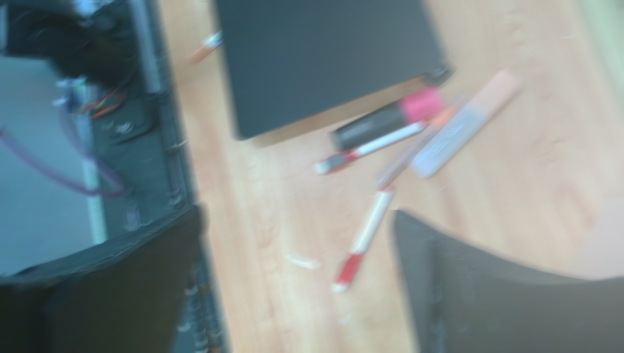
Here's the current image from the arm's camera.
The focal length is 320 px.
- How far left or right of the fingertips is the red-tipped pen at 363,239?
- 5.9 cm right
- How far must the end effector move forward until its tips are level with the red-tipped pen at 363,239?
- 6.7 cm
